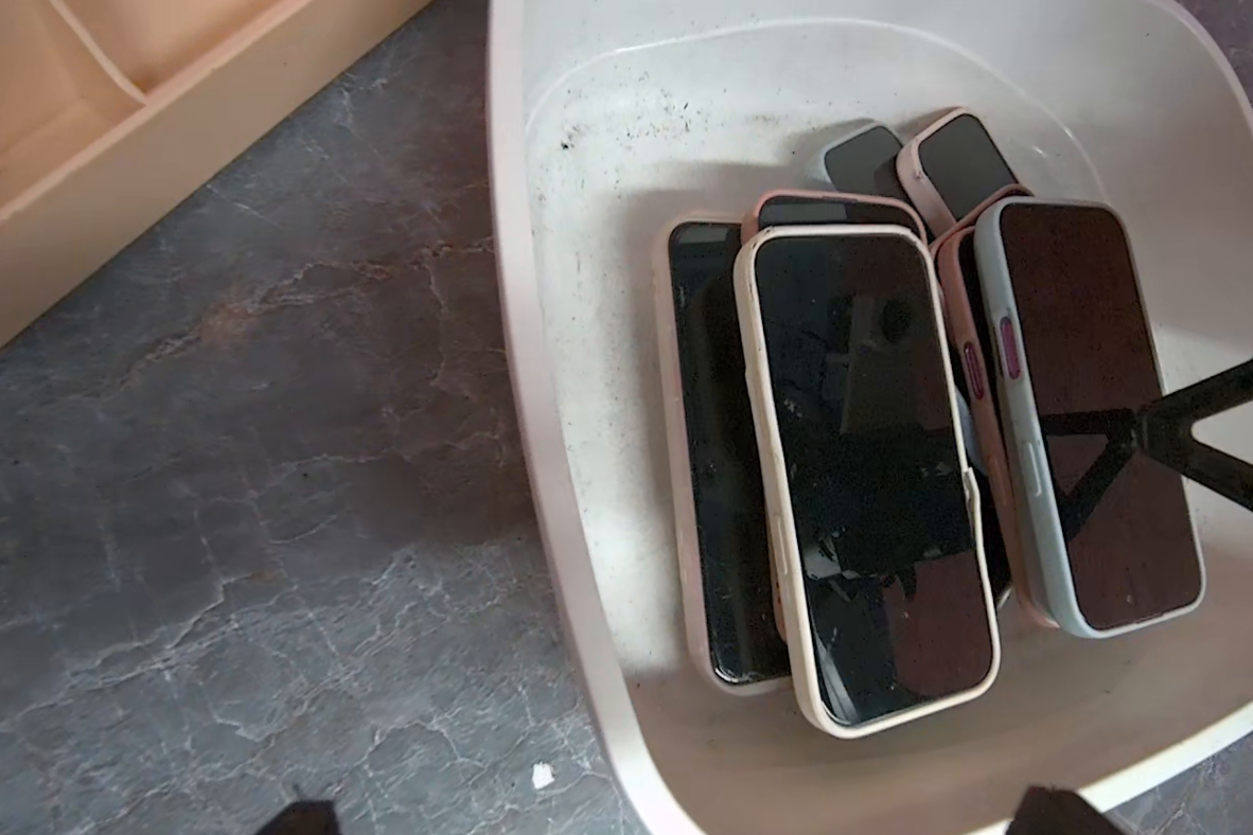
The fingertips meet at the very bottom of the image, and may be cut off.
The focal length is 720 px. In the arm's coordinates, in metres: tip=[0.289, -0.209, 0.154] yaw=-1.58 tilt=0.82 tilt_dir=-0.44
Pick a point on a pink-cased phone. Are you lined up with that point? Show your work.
Pink-cased phone: pixel (962, 332)
Spot straight below the gripper: (494, 716)
Offset right in the image ~ 0.162 m
Offset up in the image ~ 0.127 m
Image right, in the arm's axes = (cos(yaw), sin(yaw)) = (cos(-1.58), sin(-1.58)) = (-0.009, -1.000)
Image up, in the arm's axes = (-sin(yaw), cos(yaw)) = (1.000, -0.009)
Move = offset right * image right + offset up * image up = 0.162 * (-0.009, -1.000) + 0.127 * (1.000, -0.009) = (0.126, -0.163) m
Target = tip + move = (0.289, -0.209) + (0.126, -0.163) = (0.415, -0.372) m
Length of the move = sqrt(0.126**2 + (-0.163)**2) = 0.206 m
Lined up (within 0.02 m)? 0.206 >= 0.02, so no
